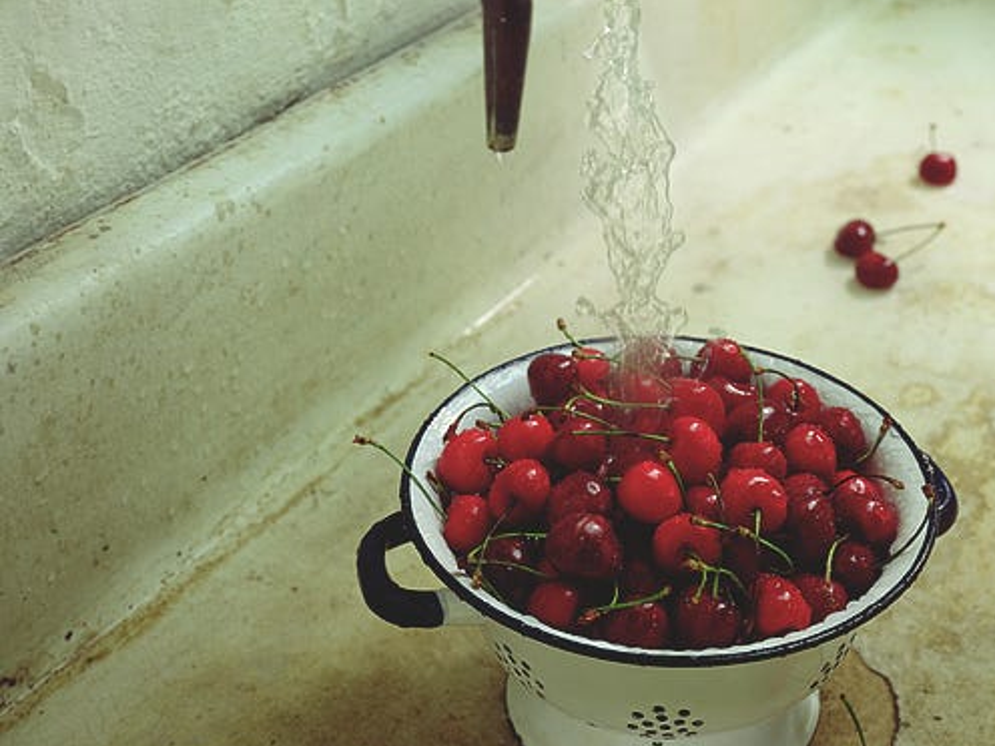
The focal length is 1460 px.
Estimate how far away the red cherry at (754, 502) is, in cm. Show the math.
Edges: (720, 500), (787, 500)
Physical size ≈ 3.5 cm
Apparent size = 787 - 720 = 67 px
Distance from the camera = focal length · physical size / apparent size = 1460 · 3.5 / 67 = 76.3 cm
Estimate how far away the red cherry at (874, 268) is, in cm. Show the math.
Edges: (854, 271), (899, 271)
Physical size ≈ 3.8 cm
Apparent size = 899 - 854 = 45 px
Distance from the camera = focal length · physical size / apparent size = 1460 · 3.8 / 45 = 123.3 cm
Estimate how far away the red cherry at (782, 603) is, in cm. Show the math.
Edges: (772, 574), (772, 638)
Physical size ≈ 3.1 cm
Apparent size = 638 - 574 = 64 px
Distance from the camera = focal length · physical size / apparent size = 1460 · 3.1 / 64 = 70.7 cm
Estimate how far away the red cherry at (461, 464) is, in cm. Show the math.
Edges: (466, 428), (466, 494)
Physical size ≈ 3.5 cm
Apparent size = 494 - 428 = 66 px
Distance from the camera = focal length · physical size / apparent size = 1460 · 3.5 / 66 = 77.4 cm
